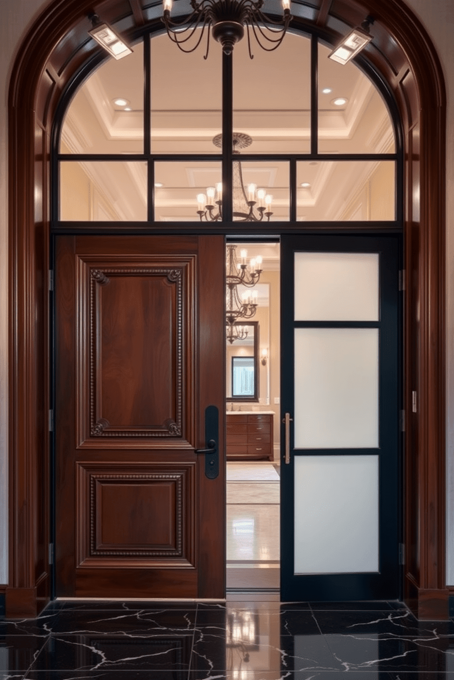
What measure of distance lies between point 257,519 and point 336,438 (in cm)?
244

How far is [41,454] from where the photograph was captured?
3.68 metres

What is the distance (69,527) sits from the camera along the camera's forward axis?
3781 millimetres

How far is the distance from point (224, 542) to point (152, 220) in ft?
6.51

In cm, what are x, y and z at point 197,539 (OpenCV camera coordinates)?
(-17, 120, 377)

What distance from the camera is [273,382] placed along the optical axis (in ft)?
33.7

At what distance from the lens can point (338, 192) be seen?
383cm

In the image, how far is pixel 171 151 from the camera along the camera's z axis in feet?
12.7

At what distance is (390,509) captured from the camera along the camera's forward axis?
379cm

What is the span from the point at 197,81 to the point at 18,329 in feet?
6.14

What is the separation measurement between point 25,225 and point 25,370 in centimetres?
82

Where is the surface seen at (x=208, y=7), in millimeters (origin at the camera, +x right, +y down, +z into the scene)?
(-80, -1402, 2652)

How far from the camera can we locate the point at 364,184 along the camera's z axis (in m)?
3.90

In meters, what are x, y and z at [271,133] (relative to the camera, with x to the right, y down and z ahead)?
(0.27, -1.28, 3.88)

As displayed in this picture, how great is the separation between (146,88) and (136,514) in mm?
2607

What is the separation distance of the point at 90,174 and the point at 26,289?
87 cm

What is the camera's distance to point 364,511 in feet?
12.5

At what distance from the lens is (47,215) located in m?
3.78
